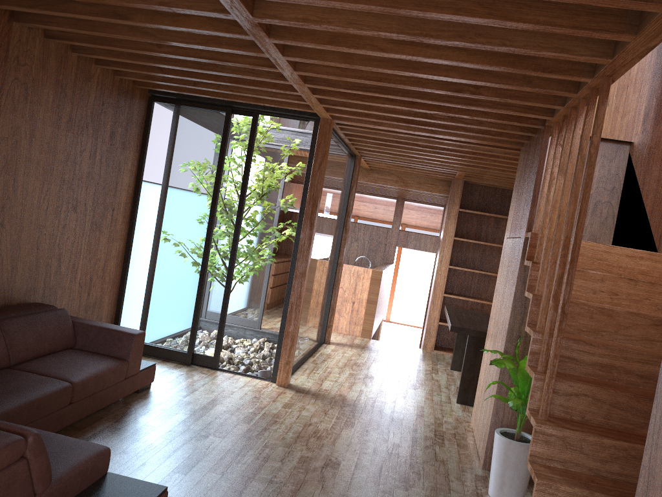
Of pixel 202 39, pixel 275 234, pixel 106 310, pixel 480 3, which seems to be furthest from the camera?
pixel 275 234

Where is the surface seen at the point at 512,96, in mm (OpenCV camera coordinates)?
(972, -876, 3242)

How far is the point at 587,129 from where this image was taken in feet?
9.15

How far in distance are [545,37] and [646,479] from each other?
1.78m

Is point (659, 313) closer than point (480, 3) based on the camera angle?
No

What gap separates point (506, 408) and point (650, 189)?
1.81 m

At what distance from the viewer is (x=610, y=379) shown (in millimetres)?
2908

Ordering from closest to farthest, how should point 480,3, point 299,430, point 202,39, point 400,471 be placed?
point 480,3 < point 202,39 < point 400,471 < point 299,430

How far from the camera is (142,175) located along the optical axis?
508 centimetres

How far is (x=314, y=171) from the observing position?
481cm

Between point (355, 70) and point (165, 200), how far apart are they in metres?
2.41

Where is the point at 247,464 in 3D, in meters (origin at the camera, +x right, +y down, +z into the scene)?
(-0.53, 1.21, 3.28)

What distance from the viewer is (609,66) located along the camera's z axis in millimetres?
2456

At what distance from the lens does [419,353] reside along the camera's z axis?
7360mm

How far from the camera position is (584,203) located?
2.61 meters

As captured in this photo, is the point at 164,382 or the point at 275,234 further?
the point at 275,234

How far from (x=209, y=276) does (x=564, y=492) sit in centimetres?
349

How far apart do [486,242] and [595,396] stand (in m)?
5.23

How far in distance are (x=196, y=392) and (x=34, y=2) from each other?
2.78 meters

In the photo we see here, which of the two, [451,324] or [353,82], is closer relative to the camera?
[353,82]

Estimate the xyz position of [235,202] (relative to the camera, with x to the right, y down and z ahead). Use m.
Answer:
(-0.91, -0.43, 5.00)

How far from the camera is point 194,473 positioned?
10.0 ft

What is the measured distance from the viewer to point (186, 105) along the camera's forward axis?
5.00 m
